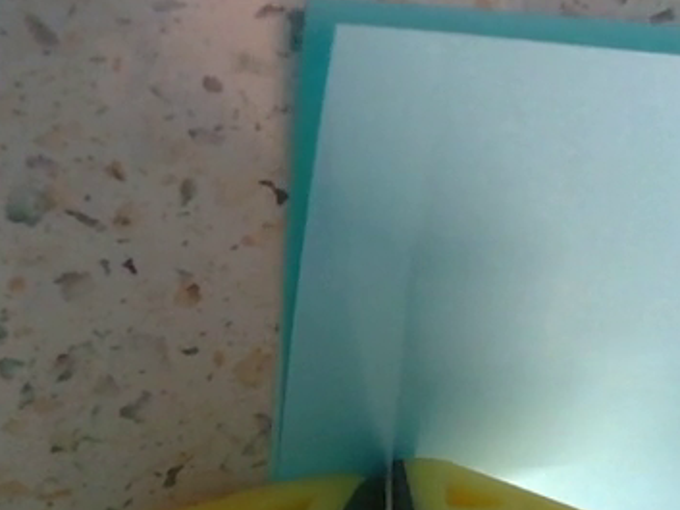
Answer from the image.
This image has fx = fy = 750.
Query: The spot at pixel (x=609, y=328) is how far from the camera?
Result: Around 9.4 cm.
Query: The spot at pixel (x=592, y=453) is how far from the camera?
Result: Around 10.3 cm.
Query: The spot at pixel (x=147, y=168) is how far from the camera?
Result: Around 6.6 cm.
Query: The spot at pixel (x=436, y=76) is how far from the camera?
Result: Around 7.1 cm.
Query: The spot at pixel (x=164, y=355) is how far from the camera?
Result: Around 7.4 cm.
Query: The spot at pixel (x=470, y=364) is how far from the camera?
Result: Around 8.8 cm.
